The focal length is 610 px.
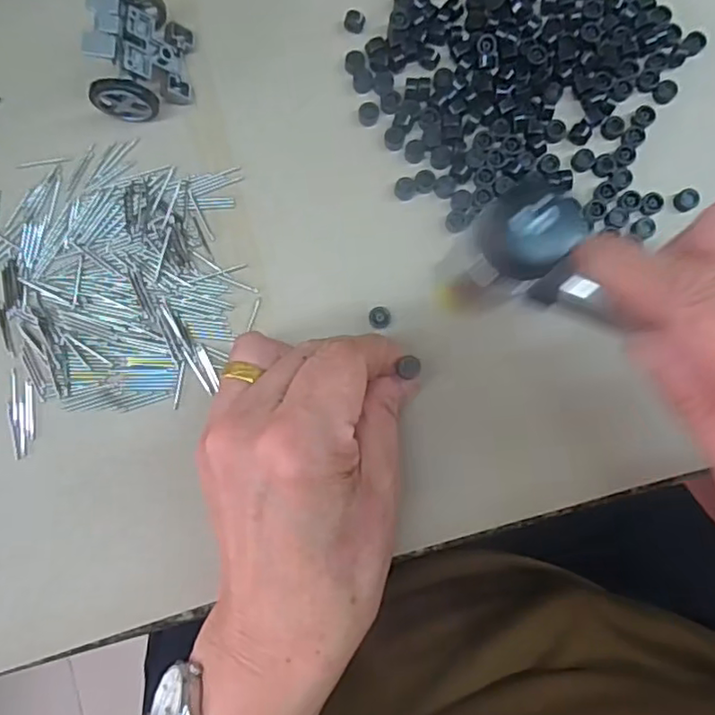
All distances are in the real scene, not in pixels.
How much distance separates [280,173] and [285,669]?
19.6cm

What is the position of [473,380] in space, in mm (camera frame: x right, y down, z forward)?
(51, 10, 270)

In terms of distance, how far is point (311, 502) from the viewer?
0.614ft

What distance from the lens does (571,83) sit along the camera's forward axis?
0.271 m

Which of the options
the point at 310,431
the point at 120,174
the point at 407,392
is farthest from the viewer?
the point at 120,174

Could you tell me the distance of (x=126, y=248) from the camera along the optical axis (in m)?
0.261

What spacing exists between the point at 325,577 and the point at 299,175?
0.549 ft

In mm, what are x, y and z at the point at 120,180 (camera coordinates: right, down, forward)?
(-104, -78, 267)

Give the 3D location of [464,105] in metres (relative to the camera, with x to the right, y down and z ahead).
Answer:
(0.046, -0.109, 0.267)

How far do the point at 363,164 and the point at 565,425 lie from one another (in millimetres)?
142

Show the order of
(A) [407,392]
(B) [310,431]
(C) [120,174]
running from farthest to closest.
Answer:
(C) [120,174] > (A) [407,392] > (B) [310,431]

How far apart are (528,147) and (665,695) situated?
0.229m

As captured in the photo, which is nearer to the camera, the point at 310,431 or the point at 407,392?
the point at 310,431

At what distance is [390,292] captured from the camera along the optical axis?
26.4 centimetres

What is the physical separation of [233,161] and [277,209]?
30 millimetres

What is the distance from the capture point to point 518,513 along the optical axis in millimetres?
259

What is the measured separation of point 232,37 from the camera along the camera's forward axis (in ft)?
0.903

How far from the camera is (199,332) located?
259 millimetres

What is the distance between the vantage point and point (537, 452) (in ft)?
0.865

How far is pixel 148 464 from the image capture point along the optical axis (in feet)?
0.828

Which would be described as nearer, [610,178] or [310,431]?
[310,431]

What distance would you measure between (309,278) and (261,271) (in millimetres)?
21

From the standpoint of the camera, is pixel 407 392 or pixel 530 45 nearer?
pixel 407 392
